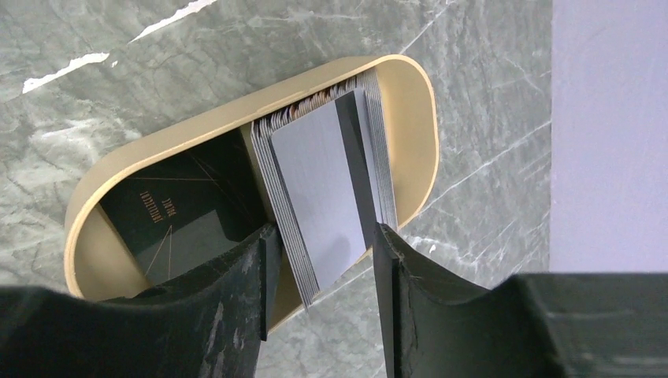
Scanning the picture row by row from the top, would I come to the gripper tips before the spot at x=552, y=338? Yes.
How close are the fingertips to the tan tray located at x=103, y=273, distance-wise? 94 millimeters.
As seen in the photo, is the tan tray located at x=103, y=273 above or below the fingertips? Below.
